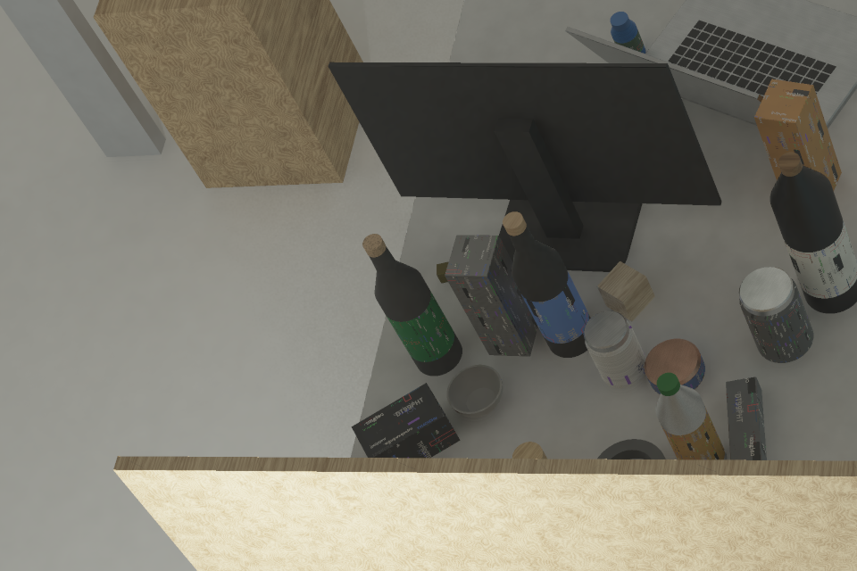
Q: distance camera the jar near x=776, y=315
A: ~3.41 m
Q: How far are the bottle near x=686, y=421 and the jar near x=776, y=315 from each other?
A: ~0.22 m
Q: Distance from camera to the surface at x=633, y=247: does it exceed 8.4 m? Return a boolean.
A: false
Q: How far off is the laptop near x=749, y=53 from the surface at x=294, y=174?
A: ~1.58 m
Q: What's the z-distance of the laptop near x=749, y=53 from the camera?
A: ~3.85 m
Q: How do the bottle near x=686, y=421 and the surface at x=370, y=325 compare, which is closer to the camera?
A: the bottle near x=686, y=421
